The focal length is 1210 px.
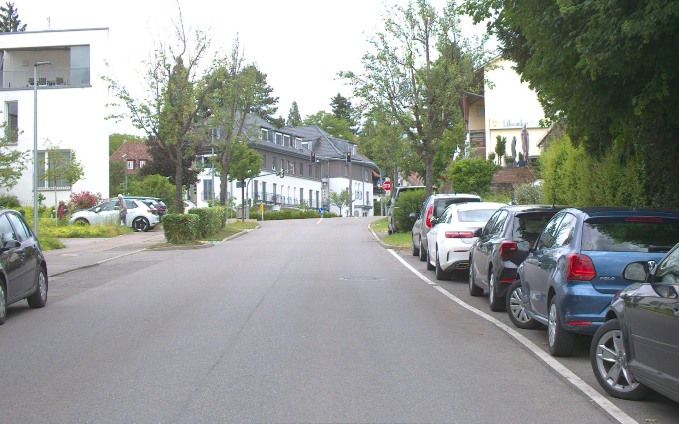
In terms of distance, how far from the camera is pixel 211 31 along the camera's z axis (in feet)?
130

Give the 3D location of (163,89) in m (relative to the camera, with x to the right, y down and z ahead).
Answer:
(-5.50, -3.71, 38.39)

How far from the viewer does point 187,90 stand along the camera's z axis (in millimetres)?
38128

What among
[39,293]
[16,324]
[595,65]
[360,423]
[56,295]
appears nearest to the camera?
[360,423]

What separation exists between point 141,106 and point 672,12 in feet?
86.0

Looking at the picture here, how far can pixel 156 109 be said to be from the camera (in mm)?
38813

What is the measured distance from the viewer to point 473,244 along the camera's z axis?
21310 millimetres

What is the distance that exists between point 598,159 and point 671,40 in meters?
10.6

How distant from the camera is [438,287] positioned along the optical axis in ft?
66.3

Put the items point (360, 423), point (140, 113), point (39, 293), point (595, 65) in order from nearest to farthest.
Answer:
point (360, 423), point (595, 65), point (39, 293), point (140, 113)

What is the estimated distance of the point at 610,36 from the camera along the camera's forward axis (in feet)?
51.9

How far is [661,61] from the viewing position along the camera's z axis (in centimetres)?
1604

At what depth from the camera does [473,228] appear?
70.3 ft

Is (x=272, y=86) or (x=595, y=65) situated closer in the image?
(x=595, y=65)

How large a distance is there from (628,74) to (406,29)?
24.7m

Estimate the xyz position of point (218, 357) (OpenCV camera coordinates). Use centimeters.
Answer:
(-111, 139, 1132)

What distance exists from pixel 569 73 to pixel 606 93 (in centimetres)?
65

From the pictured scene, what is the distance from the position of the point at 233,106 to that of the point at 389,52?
16082 millimetres

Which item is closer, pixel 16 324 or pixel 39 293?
pixel 16 324

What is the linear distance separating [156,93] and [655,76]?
22338 millimetres

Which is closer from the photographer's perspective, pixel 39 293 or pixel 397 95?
pixel 39 293

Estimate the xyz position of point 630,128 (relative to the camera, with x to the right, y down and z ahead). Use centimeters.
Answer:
(499, -135, 2062)

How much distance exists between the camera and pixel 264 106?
55158 millimetres
